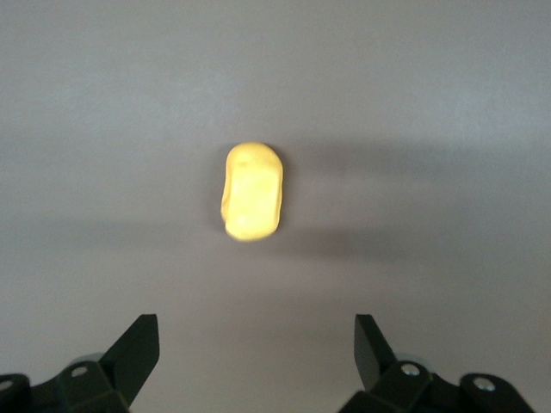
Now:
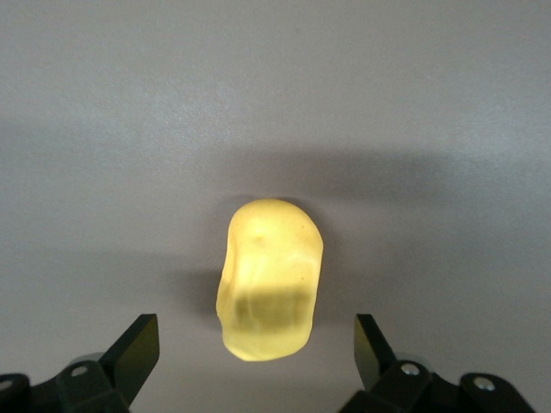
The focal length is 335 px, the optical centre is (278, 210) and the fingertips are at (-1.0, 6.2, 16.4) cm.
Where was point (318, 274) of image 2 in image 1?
[278, 181]
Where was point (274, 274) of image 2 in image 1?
[252, 183]
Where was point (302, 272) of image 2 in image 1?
[268, 180]
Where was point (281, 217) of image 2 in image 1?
[256, 149]
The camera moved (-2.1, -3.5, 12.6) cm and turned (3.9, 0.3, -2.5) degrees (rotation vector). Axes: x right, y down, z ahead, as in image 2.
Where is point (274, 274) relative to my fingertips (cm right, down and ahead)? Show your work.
Same point in image 1: (252, 183)
Lens distortion: small
Without the rotation = (252, 183) rotated by (-3.9, -0.3, 2.5) degrees = (251, 205)
Shift in y = 205 - 274 = -69 px
Pixels from centre = 205 - 210 = -5 px
Depth = (focal length * move down - pixels from centre * move ahead) / shift = (335 * (-3.5) - (-5) * 12.6) / (-69) = (-1172.5 - (-63)) / (-69) = -1109.5 / (-69) = 16.1 cm
Right of the camera = (x - centre x) * depth / focal length = (274 - 278) * 16.1 / 335 = -0.2 cm
Down from the camera = (y - centre y) * depth / focal length = (274 - 210) * 16.1 / 335 = 3.1 cm
Offset = (right, down, depth) - fingertips = (-0.2, 3.1, 16.1) - (-1.0, 6.2, 16.4) = (0.8, -3.1, -0.3) cm
Would closing now pinch that exact spot? no
